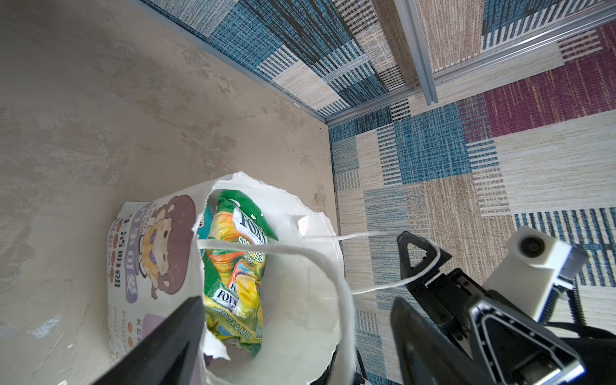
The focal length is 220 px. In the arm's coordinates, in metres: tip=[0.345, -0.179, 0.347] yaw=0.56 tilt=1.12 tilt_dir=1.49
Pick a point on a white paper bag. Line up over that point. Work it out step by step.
White paper bag: pixel (152, 281)
Spot straight below the gripper: (165, 292)
Offset right in the image ≈ -0.003 m
Offset up in the image ≈ 0.008 m
Image right, in the arm's axes = (cos(yaw), sin(yaw)) = (cos(0.56), sin(0.56)) = (0.847, 0.531)
Image up, in the arm's axes = (-sin(yaw), cos(yaw)) = (-0.531, 0.847)
Move = offset right × image right + offset up × image up = -0.003 × (0.847, 0.531) + 0.008 × (-0.531, 0.847) = (-0.007, 0.005) m
New position = tip + move = (0.345, -0.179) + (-0.007, 0.005) = (0.338, -0.174) m
Distance to move = √((-0.007)² + 0.005²) = 0.009 m
Lined up before moving (within 0.02 m)? 0.009 < 0.02, so yes
